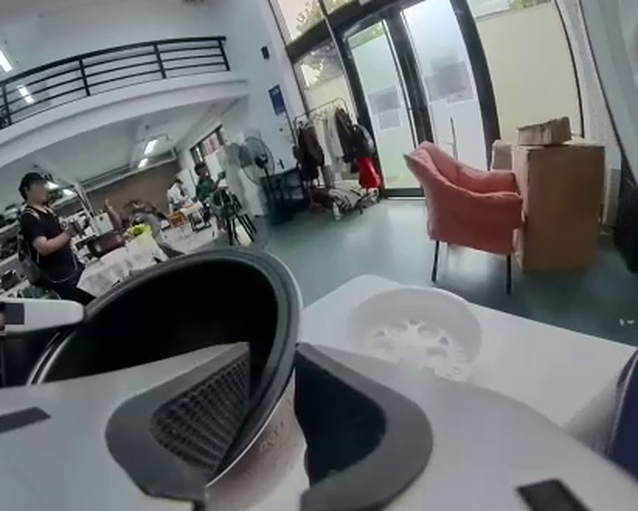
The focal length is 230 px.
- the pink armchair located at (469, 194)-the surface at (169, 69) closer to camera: the pink armchair located at (469, 194)
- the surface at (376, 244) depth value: 2.3 meters
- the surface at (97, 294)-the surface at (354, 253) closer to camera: the surface at (97, 294)
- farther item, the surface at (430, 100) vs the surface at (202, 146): the surface at (202, 146)
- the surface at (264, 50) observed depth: 2.8 meters
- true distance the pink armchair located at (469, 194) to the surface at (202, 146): 6.0 meters
